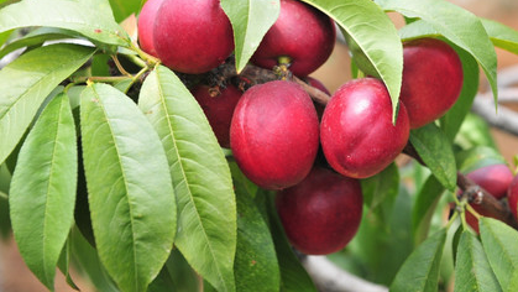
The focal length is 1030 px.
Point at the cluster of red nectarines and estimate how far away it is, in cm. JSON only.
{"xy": [289, 110], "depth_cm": 52.2}
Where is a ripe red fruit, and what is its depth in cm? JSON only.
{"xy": [275, 134], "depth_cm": 51.5}
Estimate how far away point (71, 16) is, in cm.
53.8
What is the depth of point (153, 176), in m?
0.493
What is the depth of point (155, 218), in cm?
49.0
